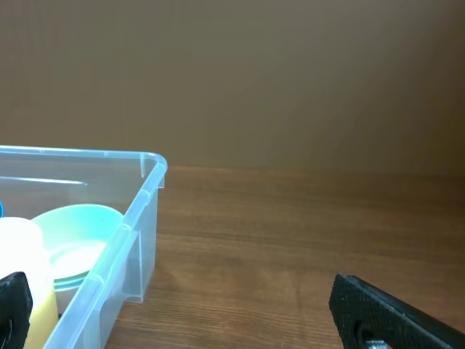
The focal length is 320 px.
the light blue bowl seen at (78, 226) offset left or right	Left: 131 mm.
the light blue bowl seen at (78, 226) depth from viewpoint	370 mm.
